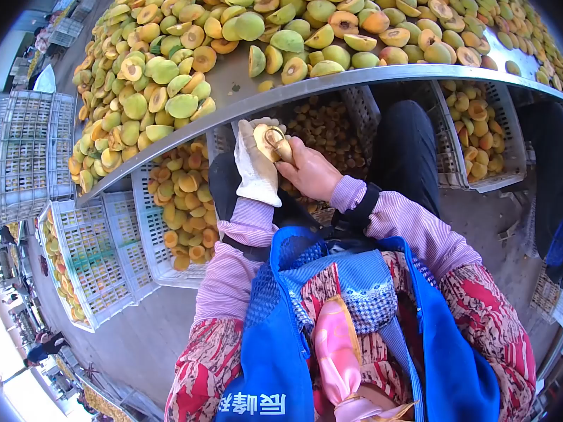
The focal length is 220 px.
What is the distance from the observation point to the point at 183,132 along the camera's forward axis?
360 mm

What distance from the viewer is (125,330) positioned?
1.270 m

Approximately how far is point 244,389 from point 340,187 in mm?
252

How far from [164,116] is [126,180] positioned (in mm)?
705

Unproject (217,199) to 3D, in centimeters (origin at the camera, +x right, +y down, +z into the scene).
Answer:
(-11.1, -2.1, 36.8)

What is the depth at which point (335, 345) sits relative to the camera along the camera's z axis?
15.6cm

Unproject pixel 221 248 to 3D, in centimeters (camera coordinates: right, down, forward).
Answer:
(-8.8, 5.6, 30.9)

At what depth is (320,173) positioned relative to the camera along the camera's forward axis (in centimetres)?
28.6

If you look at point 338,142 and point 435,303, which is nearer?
point 435,303

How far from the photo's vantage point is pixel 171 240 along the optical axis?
2.466ft

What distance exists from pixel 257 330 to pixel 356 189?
0.206 meters

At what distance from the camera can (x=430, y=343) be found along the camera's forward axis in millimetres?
118

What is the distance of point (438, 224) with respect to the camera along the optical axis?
0.788 ft

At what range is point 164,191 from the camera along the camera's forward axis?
674 millimetres

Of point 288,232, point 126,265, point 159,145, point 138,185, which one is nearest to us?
point 288,232

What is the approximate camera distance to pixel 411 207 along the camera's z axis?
251mm

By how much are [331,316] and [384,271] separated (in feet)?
0.235

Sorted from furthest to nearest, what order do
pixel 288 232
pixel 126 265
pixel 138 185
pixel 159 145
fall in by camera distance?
1. pixel 126 265
2. pixel 138 185
3. pixel 159 145
4. pixel 288 232

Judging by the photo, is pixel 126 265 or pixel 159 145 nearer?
pixel 159 145

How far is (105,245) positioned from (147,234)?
0.835 feet

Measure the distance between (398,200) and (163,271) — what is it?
793 millimetres

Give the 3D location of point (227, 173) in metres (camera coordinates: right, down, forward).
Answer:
(-0.088, -0.062, 0.342)

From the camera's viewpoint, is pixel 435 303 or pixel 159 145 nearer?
pixel 435 303
